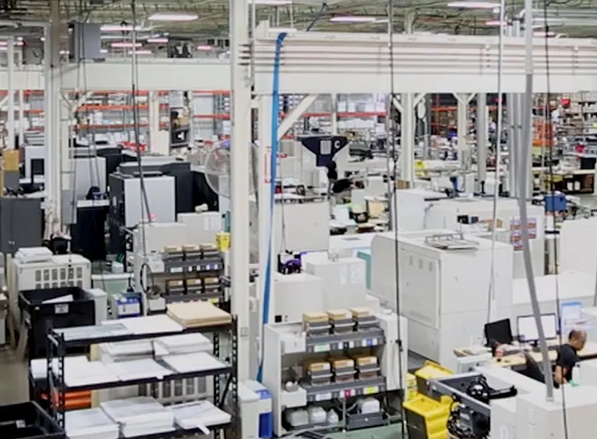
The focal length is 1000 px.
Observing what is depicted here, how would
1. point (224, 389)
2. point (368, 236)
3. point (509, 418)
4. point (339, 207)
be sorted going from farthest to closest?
point (339, 207) > point (368, 236) > point (224, 389) > point (509, 418)

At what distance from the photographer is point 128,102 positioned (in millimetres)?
31723

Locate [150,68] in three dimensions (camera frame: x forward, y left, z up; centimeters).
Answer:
(1548, 228, 232)

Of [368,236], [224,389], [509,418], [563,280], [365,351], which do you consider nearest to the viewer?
[509,418]

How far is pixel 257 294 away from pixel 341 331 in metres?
0.87

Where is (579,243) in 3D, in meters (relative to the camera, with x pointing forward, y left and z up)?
(11.51, -3.22, -0.27)

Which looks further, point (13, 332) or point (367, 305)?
point (13, 332)

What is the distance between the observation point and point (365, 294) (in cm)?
1028

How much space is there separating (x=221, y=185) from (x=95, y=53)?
165 inches

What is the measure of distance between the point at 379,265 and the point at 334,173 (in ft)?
31.5

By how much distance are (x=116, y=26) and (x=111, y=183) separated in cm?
751

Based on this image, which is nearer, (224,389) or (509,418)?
(509,418)

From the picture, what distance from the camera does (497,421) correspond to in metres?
6.19

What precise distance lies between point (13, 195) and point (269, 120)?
22.9 feet

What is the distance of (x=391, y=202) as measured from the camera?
475 inches

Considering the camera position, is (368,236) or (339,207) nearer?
(368,236)

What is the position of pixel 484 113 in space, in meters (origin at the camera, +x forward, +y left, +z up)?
(19.02, -3.52, 2.01)

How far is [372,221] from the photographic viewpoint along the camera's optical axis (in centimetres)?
1780

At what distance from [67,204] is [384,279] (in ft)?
20.0

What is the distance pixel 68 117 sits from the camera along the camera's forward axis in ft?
49.2

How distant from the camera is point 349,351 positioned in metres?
9.42

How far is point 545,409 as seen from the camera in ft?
18.4

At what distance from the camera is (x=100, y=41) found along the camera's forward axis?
49.9 ft
